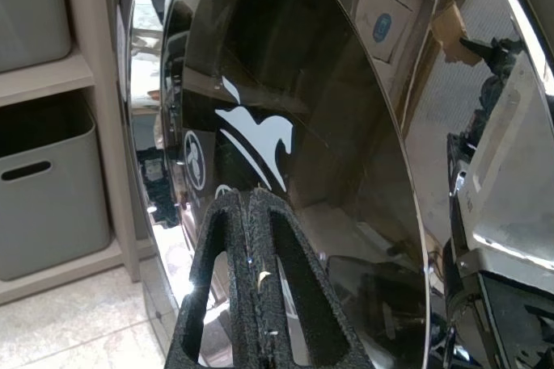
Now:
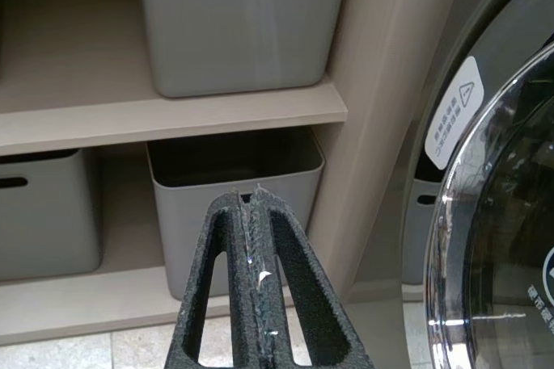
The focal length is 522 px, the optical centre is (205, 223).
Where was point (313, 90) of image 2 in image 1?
[64, 61]
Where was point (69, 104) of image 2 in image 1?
out of view
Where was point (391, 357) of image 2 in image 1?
[155, 276]
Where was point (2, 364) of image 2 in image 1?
out of view
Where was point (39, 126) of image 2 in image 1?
out of view
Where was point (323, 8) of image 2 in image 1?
out of view
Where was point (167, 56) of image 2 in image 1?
out of view
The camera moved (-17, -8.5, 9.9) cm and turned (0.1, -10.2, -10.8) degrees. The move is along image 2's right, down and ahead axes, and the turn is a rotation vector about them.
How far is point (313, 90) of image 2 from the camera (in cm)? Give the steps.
In image 1: (64, 61)
Lens distortion: small
Without the rotation = (64, 61) rotated by (-0.1, 10.2, 10.8) degrees = (191, 52)
Disparity in x = 191 - 313 = -122 px
Pixels from centre = 191 - 205 = -14 px
Depth = (focal length * move right - pixels from centre * move ahead) / disparity = (522 * (-17) - (-14) * 9.9) / (-122) = (-8874 - (-138.6)) / (-122) = -8735.4 / (-122) = 71.6 cm
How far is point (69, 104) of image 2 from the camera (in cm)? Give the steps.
In image 1: out of view, so can't triangulate
Depth by eye ≈ 68.3 cm
